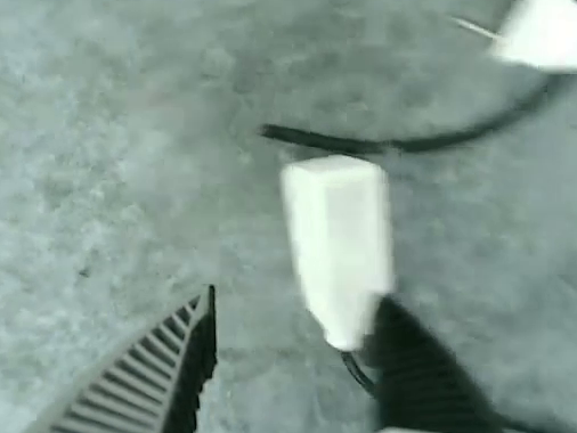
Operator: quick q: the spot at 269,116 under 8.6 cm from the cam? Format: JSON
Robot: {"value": false}
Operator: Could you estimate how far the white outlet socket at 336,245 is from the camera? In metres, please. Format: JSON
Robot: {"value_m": 0.14}
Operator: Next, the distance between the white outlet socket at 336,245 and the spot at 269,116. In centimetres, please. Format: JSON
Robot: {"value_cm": 5}
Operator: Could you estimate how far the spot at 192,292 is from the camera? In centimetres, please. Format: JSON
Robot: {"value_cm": 17}
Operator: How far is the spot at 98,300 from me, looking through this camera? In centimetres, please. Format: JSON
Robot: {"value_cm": 17}
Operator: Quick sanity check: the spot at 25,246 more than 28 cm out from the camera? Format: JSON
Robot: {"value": false}
